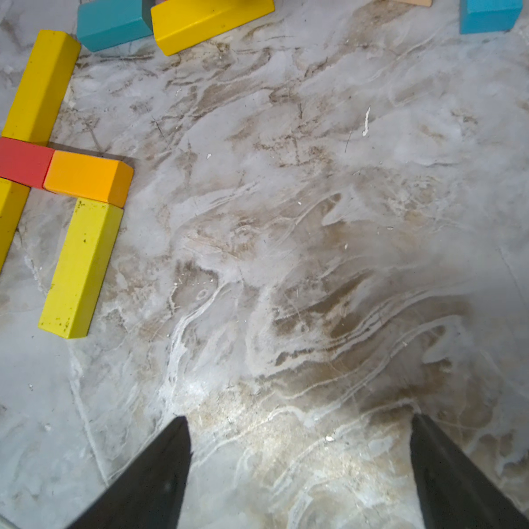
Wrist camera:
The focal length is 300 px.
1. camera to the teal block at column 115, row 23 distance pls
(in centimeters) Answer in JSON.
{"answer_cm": 23.0}
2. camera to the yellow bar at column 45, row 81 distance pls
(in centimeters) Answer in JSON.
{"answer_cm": 23.7}
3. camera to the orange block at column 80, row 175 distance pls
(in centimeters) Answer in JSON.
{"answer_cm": 21.4}
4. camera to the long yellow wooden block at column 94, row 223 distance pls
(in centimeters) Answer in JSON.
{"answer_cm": 20.7}
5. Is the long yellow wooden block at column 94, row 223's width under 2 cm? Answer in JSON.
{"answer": false}
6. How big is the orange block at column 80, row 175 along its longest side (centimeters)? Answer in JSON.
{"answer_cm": 6.3}
